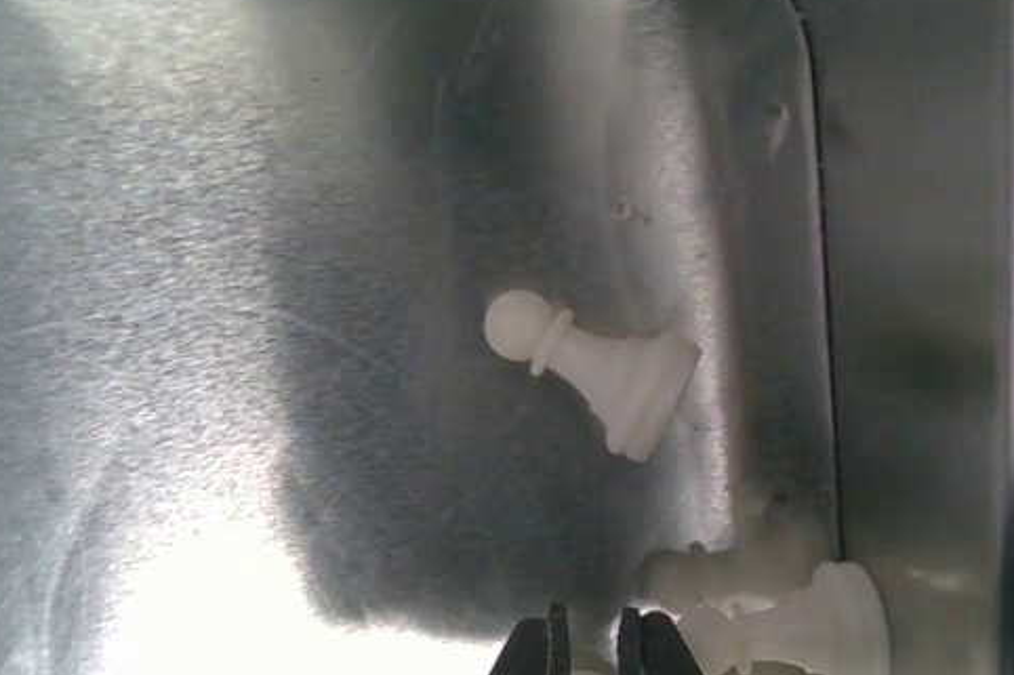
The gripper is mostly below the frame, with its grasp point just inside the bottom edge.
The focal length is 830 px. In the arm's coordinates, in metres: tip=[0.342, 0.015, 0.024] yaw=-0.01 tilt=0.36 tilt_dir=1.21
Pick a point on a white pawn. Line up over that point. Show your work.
White pawn: at (630, 381)
Spot straight below the gripper: (580, 620)
Error right in the image ≈ 0.005 m
Error up in the image ≈ 0.032 m
Image right, in the arm's axes = (cos(yaw), sin(yaw)) = (cos(-0.01), sin(-0.01)) = (1.000, -0.010)
Image up, in the arm's axes = (-sin(yaw), cos(yaw)) = (0.010, 1.000)
Move = error right * image right + error up * image up = 0.005 * (1.000, -0.010) + 0.032 * (0.010, 1.000) = (0.005, 0.032) m
Goal = tip + move = (0.342, 0.015) + (0.005, 0.032) = (0.347, 0.047) m
Distance to move = sqrt(0.005^2 + 0.032^2) = 0.032 m
Lined up before moving (within 0.02 m)? 0.032 >= 0.02, so no
